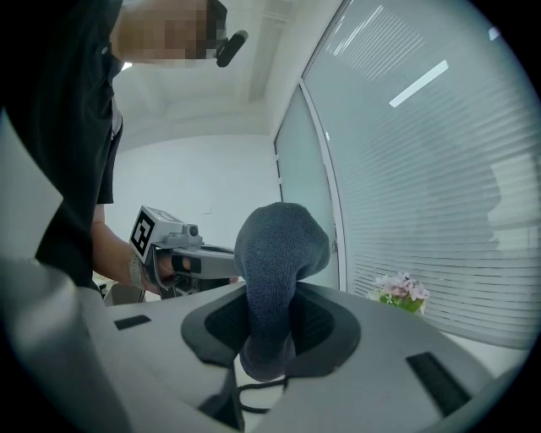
<question>Point to the blue cloth. Write "skip" for anything that's not in the picture.</question>
<answer>(280, 245)</answer>
<question>How far away from the viewer does the surface at (277, 182) sit (mm)? Reply in plain English.</question>
<answer>Roughly 1584 mm from the viewpoint.</answer>
<question>closer one? the surface at (354, 128) / the surface at (217, 140)
Reply in plain English.</question>
<answer>It looks like the surface at (354, 128) is nearer.</answer>
